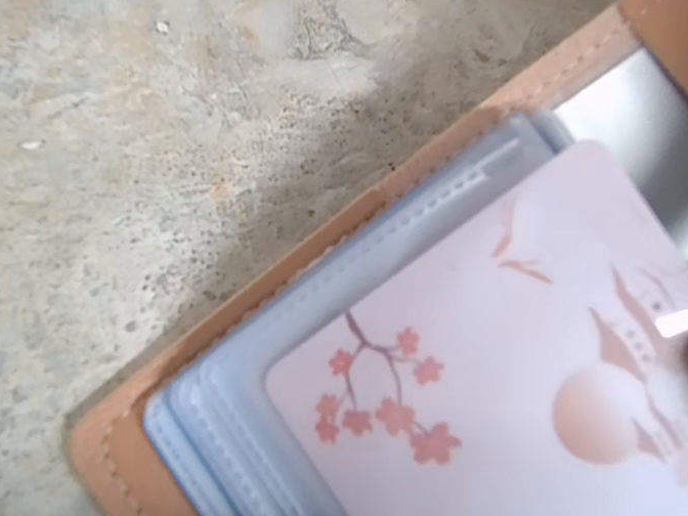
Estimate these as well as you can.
Is the camera more than 5 centimetres away from the card at (x=589, y=513)? Answer: Yes.
Estimate depth: the spot at pixel (x=320, y=311). Use cm. Answer: 9.6 centimetres.
How far does the camera sit from the spot at pixel (x=329, y=402), in cm? Answer: 9.2 centimetres.
Depth estimate for the spot at pixel (x=288, y=366), please. Use cm. Answer: 9.2 centimetres.
What's the depth of the spot at pixel (x=591, y=306) in this frame, in cm? Answer: 9.2 centimetres.
